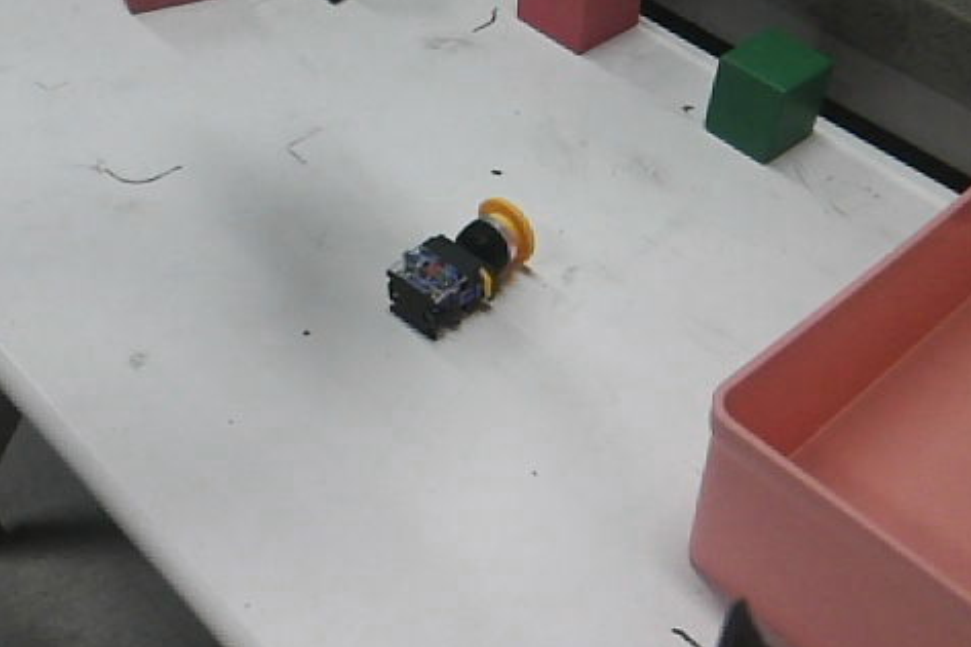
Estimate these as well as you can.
I'm about to grab the green cube near (770, 81). How wide is it, in centimeters?
Answer:
6.6 cm.
Which is farther away in this picture, the pink rectangular plastic tray near (922, 512) or the green cube near (770, 81)?
Answer:
The green cube.
Taking depth into account, what's the distance between the pink rectangular plastic tray near (922, 512) and the green cube near (770, 81), in centimeters?
Answer:
26.5 cm.
